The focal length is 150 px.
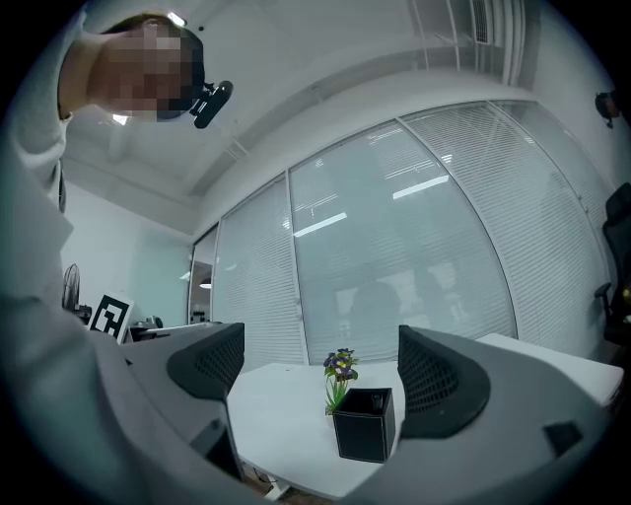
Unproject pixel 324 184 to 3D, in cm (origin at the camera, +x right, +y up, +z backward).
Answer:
(6.5, 50.6, -101.9)

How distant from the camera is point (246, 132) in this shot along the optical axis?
5.406 ft

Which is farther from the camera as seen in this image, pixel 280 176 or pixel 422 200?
pixel 280 176

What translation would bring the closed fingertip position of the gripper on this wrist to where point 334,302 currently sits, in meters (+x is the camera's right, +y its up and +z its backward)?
(0.107, -0.200, -0.659)

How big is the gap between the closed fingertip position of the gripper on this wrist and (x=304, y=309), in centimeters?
77.6

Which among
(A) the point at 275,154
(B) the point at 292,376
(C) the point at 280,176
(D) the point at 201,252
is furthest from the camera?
(D) the point at 201,252

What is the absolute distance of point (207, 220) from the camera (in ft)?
6.206

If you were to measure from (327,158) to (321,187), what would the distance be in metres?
0.316

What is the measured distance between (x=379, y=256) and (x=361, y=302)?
24.5cm

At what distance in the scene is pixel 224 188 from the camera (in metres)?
1.912

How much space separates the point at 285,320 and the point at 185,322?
186.0 cm

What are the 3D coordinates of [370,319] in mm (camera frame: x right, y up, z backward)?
(261, -310, -660)

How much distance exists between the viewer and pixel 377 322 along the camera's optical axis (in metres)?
0.641

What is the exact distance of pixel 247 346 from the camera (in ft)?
3.122

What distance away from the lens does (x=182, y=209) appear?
6.757 feet

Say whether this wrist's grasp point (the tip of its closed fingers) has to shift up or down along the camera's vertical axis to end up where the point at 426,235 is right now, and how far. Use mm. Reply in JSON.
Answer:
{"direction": "up", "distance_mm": 149}

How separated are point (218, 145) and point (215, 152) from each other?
4.84 inches

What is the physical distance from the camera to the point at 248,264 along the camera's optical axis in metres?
1.169

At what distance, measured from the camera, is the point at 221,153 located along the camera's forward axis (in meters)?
1.722

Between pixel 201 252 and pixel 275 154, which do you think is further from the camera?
pixel 201 252

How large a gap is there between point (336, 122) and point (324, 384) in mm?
1958

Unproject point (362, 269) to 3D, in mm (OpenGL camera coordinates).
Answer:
(239, -78, -743)

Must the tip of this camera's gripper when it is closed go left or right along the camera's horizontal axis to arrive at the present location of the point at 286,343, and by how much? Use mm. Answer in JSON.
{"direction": "left", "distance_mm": 173}

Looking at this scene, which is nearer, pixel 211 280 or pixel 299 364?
pixel 299 364

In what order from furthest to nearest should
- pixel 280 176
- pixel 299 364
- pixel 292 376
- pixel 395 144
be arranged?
pixel 280 176, pixel 395 144, pixel 299 364, pixel 292 376

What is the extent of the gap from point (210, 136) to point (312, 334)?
2.644 meters

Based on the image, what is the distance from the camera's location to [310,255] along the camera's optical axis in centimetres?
91.3
